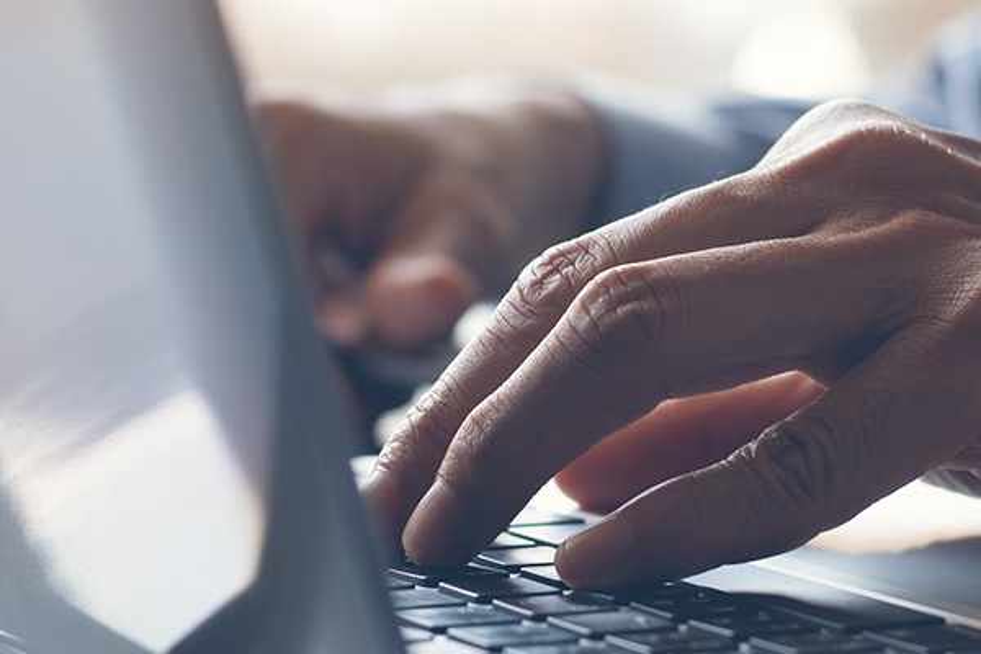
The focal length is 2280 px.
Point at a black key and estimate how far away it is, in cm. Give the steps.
Position in the image: (610, 623)
Edges: (550, 623), (672, 623)
Apparent span = 672 - 550 = 122 px
Physical span ≈ 1.7 cm
Distance from the camera = focal length * physical span / apparent span = 2280 * 1.7 / 122 = 31.8 cm
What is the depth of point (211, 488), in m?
0.274
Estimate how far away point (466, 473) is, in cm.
35.1
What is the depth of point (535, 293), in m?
0.378
